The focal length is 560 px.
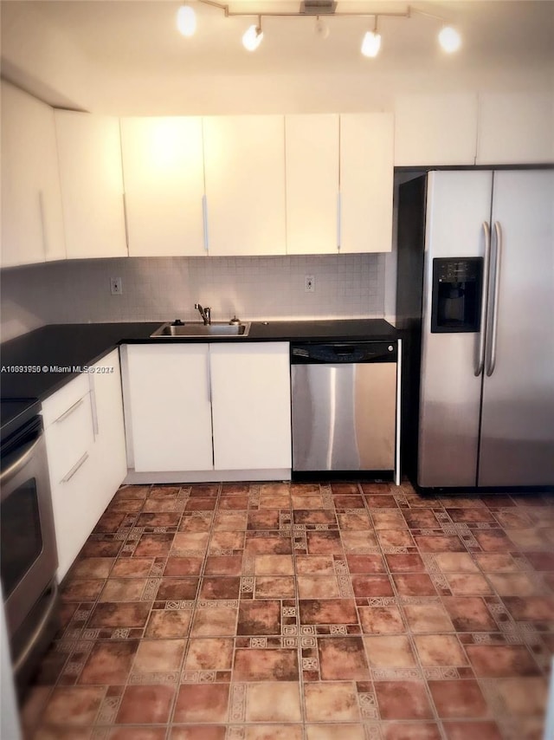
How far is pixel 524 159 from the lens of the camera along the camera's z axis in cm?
266

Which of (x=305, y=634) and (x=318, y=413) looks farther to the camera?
(x=318, y=413)

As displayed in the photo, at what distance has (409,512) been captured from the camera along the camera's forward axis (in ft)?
8.51

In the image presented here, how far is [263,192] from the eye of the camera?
2.75m

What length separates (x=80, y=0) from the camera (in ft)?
6.25

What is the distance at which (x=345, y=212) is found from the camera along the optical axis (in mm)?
2764

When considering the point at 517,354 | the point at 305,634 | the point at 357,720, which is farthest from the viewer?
the point at 517,354

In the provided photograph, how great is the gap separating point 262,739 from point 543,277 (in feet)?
6.90

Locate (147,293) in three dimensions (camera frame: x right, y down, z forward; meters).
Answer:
(-0.73, -0.43, 3.14)

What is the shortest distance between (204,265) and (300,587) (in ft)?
5.93

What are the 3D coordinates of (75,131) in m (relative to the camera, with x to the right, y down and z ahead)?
(-0.92, -1.08, 2.54)

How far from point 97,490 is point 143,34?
1.88 m

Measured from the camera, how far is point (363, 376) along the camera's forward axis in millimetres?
2752

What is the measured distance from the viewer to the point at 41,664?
164 cm

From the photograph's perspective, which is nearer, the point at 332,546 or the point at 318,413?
the point at 332,546

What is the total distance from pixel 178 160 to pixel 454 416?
1.82m

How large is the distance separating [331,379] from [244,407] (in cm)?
46

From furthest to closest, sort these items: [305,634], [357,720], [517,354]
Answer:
[517,354] → [305,634] → [357,720]

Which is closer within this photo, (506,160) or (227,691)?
(227,691)

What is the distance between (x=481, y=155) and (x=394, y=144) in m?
0.43

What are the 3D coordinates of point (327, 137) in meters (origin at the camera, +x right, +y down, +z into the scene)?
(0.24, -1.12, 2.70)

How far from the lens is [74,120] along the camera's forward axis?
2537 mm

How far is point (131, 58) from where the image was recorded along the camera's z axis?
2.55 metres
